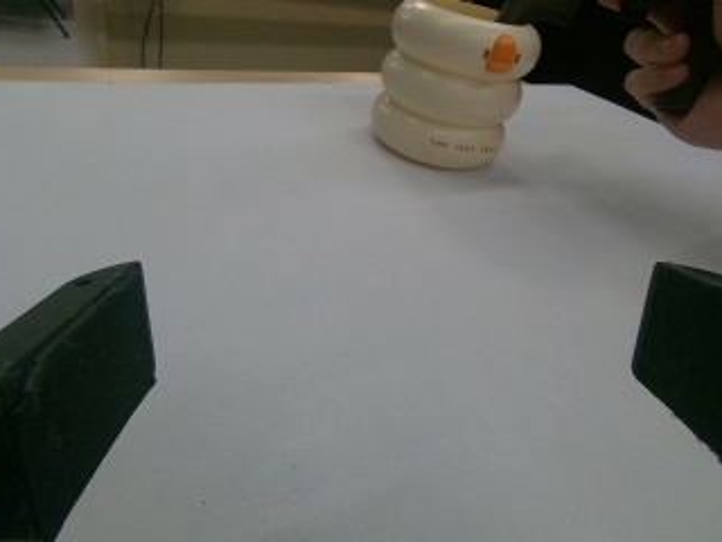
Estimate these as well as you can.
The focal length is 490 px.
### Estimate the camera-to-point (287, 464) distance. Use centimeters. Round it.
15

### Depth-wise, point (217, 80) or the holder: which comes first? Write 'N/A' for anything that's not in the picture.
holder

